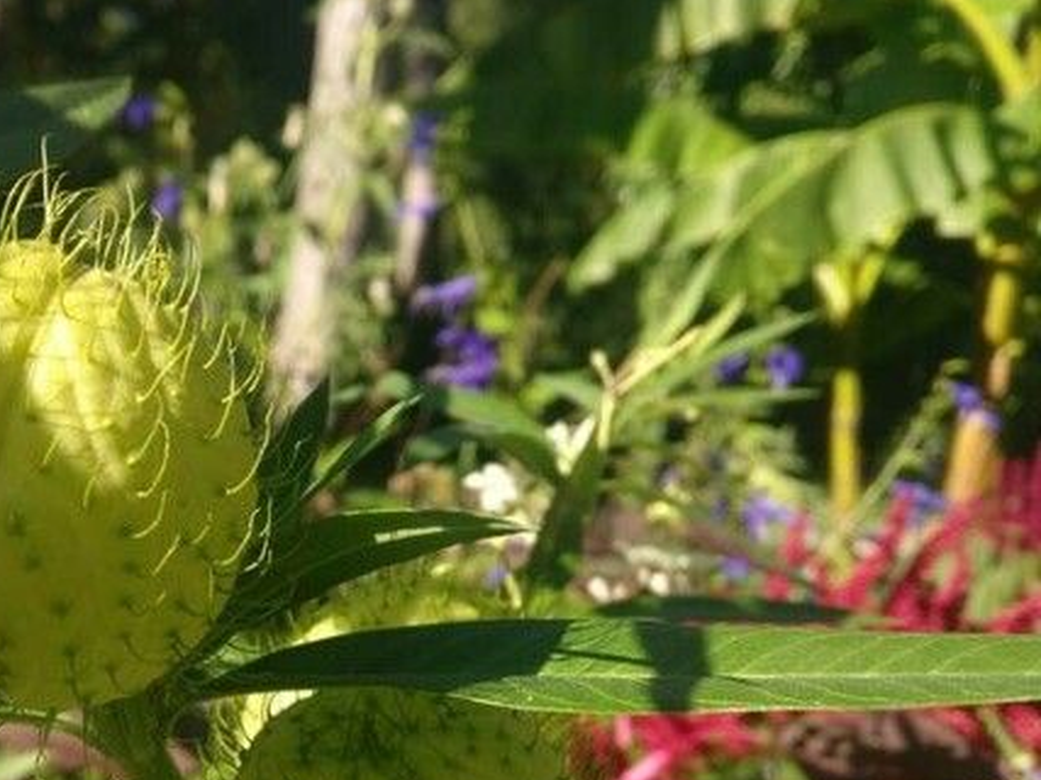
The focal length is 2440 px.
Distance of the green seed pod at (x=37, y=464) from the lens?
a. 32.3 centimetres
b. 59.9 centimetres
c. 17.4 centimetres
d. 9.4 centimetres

a.

